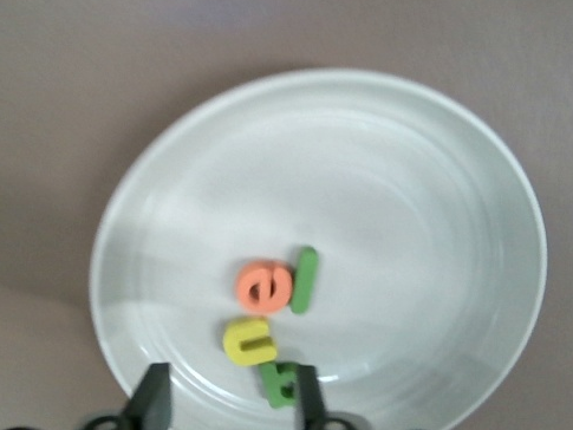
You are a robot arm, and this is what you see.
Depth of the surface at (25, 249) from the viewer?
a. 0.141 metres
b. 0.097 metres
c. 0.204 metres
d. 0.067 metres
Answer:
c
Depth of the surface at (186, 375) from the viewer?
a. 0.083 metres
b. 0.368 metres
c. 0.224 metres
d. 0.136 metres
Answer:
c
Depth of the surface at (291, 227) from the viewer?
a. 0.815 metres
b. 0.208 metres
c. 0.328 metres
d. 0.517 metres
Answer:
b
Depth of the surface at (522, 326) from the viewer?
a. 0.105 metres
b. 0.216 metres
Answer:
b
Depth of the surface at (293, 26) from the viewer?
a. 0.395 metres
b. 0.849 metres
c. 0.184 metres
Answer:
c
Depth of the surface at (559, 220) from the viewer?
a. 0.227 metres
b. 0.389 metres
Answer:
a
